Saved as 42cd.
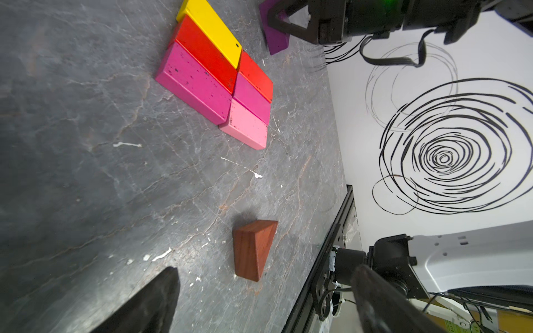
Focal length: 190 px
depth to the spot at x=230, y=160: 0.193 m
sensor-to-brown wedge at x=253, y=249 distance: 0.170 m
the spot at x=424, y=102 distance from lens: 0.476 m
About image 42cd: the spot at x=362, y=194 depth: 0.621 m
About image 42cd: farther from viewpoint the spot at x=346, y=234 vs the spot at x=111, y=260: the spot at x=346, y=234
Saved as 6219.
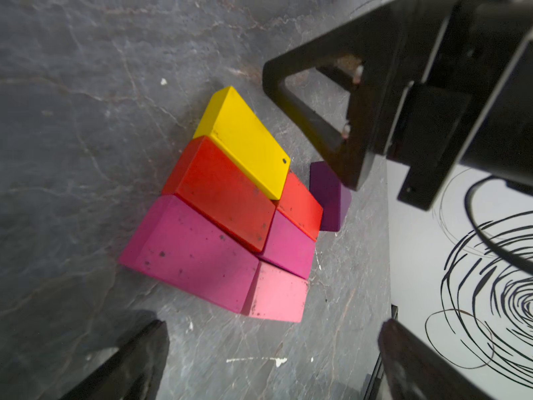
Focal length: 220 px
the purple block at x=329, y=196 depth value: 0.188 m
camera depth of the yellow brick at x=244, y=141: 0.119 m
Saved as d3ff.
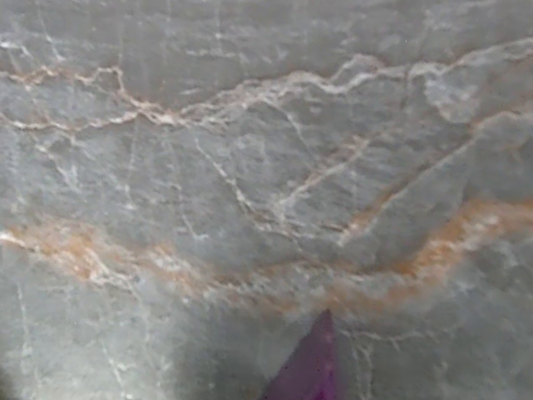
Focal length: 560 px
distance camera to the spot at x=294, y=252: 0.113 m
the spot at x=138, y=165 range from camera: 0.114 m
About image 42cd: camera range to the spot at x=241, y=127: 0.189 m
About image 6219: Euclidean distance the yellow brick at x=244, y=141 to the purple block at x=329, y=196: 0.099 m
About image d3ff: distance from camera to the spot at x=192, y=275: 0.115 m
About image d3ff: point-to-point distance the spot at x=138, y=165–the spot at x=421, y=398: 0.071 m
